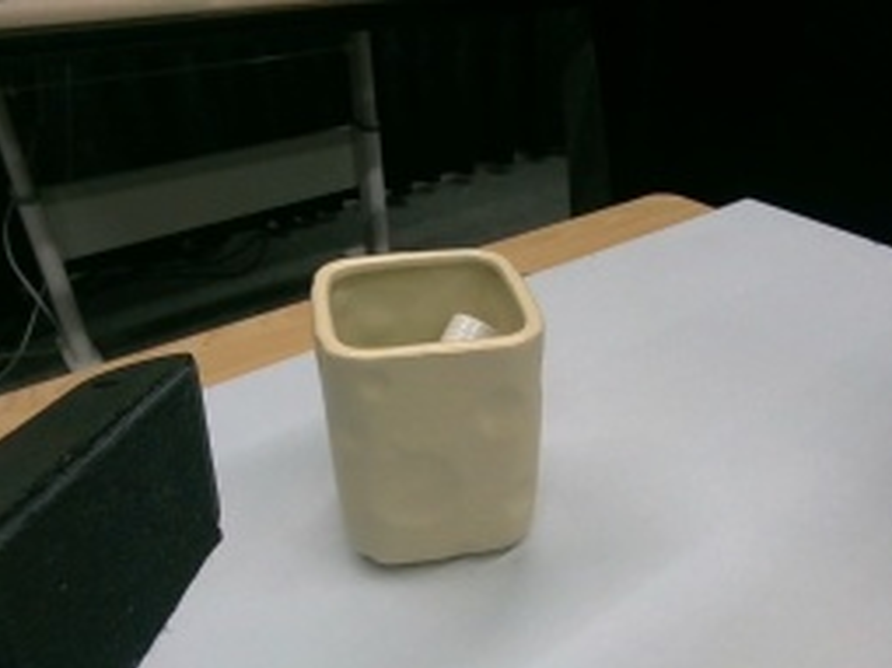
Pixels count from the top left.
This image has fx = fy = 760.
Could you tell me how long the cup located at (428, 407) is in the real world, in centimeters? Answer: About 12.8 cm.
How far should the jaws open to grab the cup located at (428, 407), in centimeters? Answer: About 8.0 cm.
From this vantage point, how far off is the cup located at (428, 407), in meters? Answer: About 0.272 m.
